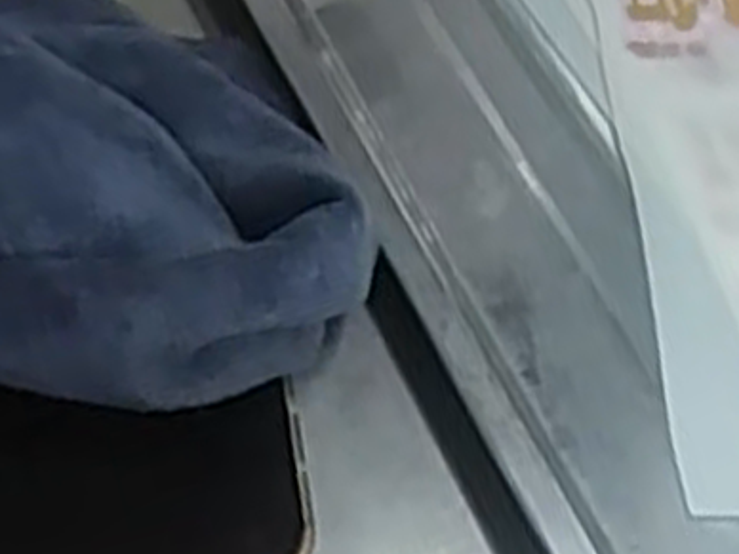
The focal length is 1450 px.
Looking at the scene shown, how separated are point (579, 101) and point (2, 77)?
0.188 m

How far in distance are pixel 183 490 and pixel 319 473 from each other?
49 millimetres

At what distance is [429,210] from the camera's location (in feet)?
1.391

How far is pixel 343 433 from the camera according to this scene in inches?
14.94

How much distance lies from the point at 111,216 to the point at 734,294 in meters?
0.185

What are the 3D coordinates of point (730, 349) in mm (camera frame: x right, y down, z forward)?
(103, 20, 409)

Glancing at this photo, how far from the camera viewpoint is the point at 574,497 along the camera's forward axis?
0.368 meters

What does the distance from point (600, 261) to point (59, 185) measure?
0.163m

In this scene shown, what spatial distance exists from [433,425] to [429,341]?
2.2 centimetres

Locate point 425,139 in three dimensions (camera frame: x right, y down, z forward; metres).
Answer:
(0.017, -0.042, 0.438)

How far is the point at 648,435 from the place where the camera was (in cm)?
38.7

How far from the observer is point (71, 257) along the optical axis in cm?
34.0

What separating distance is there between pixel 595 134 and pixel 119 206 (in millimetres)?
168

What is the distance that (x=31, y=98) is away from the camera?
0.353 m

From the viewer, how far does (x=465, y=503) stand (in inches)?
14.37

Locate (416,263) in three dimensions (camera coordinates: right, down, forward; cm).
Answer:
(1.3, -0.4, 39.4)

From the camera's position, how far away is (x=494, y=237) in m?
0.422

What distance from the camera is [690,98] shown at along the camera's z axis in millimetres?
464
